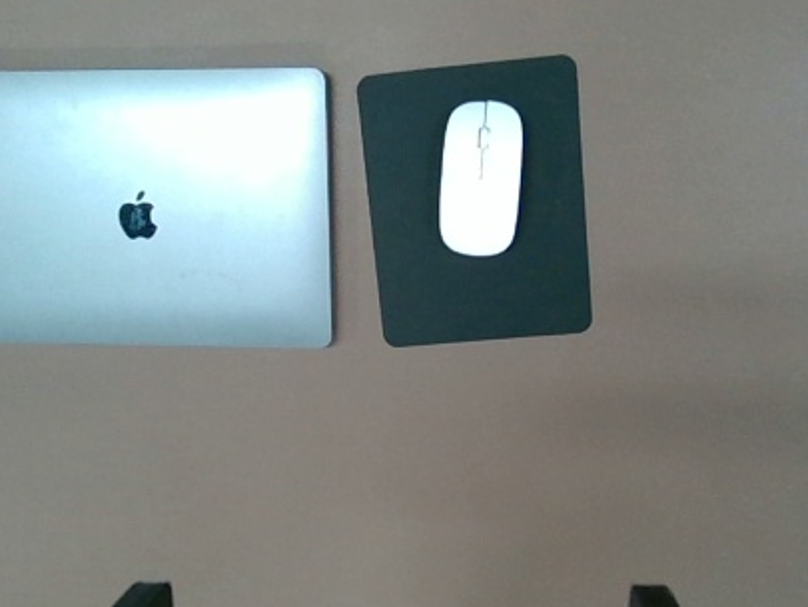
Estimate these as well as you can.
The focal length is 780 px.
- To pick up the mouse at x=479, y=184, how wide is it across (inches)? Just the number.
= 2.3
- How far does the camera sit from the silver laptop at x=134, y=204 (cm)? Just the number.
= 59.8
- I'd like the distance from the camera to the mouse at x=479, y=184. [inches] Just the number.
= 22.7
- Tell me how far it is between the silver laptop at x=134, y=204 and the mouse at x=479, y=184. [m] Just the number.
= 0.268
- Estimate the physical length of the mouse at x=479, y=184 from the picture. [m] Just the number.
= 0.115
